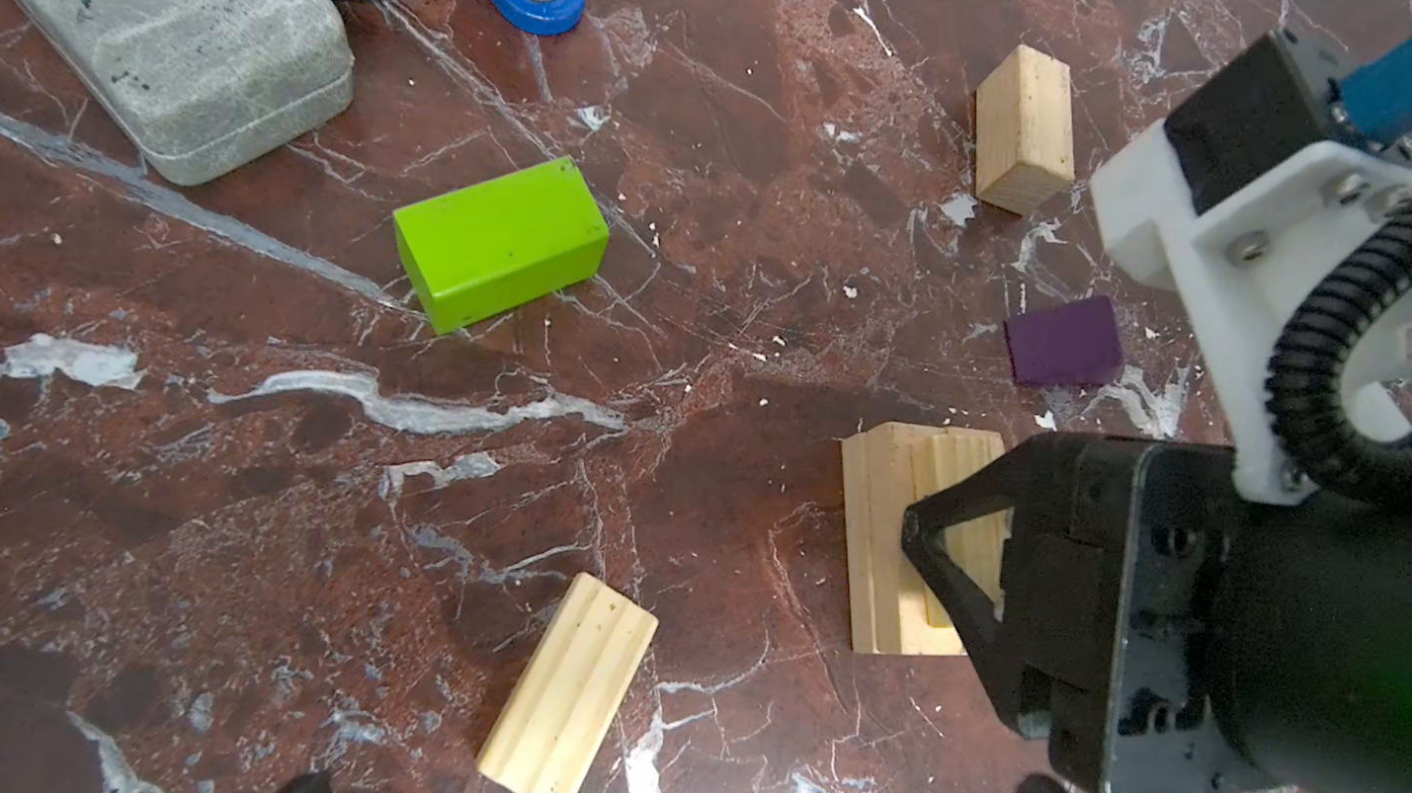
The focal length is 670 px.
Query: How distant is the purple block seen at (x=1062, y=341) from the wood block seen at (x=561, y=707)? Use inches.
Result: 10.0in
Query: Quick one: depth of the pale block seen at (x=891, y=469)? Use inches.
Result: 9.3in
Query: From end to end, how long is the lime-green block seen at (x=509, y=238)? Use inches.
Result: 2.5in
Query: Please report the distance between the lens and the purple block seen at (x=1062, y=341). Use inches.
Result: 11.6in
